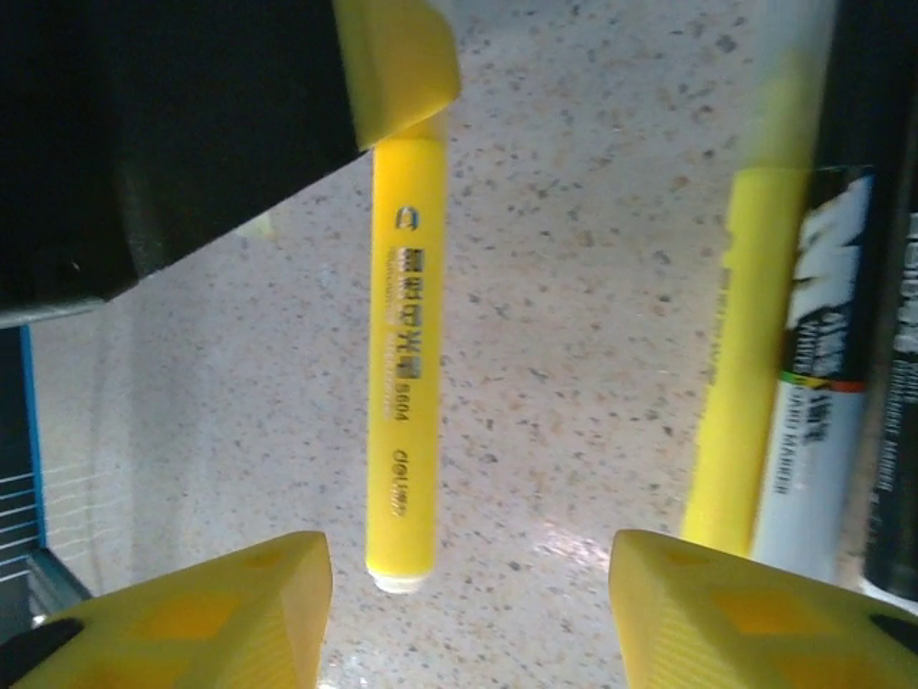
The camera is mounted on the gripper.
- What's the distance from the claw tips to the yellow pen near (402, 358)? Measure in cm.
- 4.5 cm.
